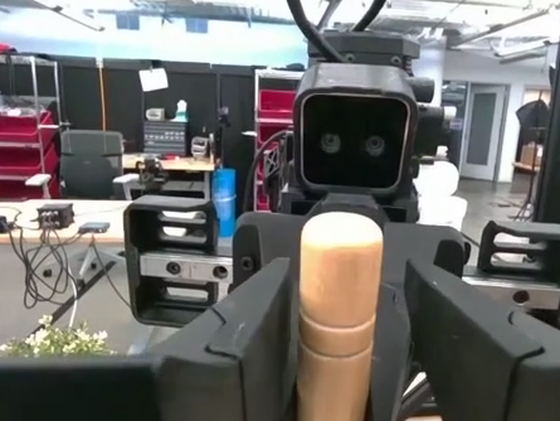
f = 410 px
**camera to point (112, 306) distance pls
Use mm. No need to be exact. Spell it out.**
two thousand eight hundred thirty-three millimetres

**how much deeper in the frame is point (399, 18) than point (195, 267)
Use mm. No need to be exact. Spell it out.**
four thousand seven hundred forty-six millimetres

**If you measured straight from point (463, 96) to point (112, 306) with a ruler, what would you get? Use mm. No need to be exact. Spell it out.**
four thousand seven hundred fifty-one millimetres

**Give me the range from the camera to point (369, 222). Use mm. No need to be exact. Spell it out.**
eighty-three millimetres

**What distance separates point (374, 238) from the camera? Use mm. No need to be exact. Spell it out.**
seventy-eight millimetres

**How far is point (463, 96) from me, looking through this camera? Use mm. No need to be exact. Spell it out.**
five thousand one hundred sixty-one millimetres

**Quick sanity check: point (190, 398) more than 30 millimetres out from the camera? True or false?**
true

